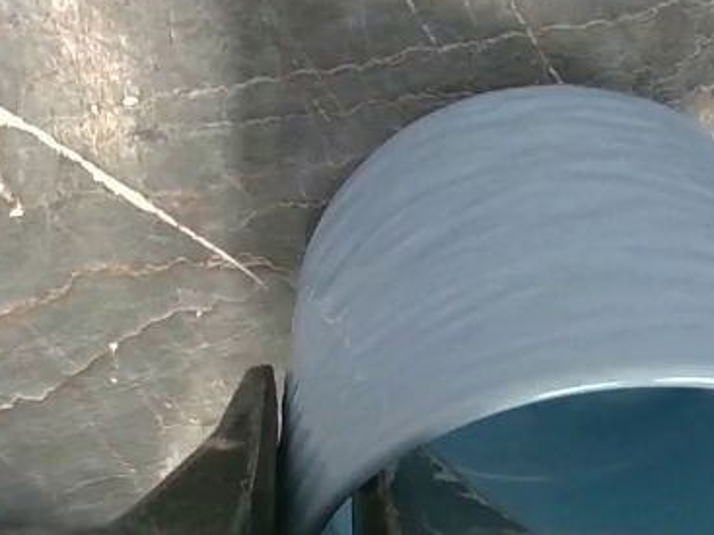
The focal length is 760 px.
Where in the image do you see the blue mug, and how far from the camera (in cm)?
[555,249], 10.2 cm

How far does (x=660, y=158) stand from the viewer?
0.122m

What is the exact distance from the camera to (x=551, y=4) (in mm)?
148

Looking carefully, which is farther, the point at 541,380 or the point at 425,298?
the point at 425,298

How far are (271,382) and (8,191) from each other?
0.070m

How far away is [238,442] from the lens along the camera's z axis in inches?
4.06

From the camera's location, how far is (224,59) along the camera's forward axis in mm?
145

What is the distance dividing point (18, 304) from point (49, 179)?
0.033 metres

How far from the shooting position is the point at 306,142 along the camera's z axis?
0.156 metres

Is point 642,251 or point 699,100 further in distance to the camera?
point 699,100

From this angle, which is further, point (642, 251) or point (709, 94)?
point (709, 94)

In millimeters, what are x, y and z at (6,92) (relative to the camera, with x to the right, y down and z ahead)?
(-67, -34, 144)

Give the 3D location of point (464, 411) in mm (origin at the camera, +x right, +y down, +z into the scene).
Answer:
(12, 16, 85)

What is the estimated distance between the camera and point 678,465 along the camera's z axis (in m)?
0.154

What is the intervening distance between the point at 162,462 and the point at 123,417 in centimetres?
1.8

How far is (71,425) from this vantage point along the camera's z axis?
0.614ft

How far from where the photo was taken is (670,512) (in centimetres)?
15.0
